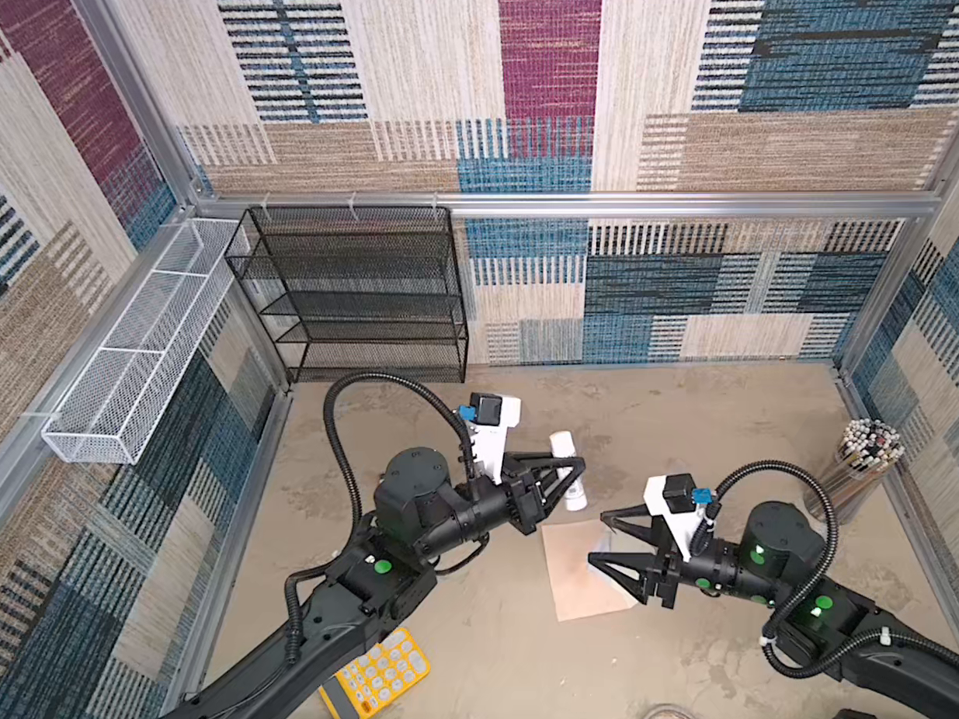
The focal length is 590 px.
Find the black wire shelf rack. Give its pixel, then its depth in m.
(346, 290), 1.117 m
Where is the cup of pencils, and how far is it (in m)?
(868, 449), 0.863 m
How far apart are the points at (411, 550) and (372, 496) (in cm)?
7.0
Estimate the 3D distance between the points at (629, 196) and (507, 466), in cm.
57.4
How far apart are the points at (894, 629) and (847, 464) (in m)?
0.39
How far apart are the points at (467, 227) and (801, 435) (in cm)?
72.8
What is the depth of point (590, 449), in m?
1.11
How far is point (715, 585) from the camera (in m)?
0.62
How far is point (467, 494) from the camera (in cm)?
60.5
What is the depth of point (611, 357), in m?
1.25
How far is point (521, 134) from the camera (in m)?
0.89
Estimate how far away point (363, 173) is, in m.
0.93
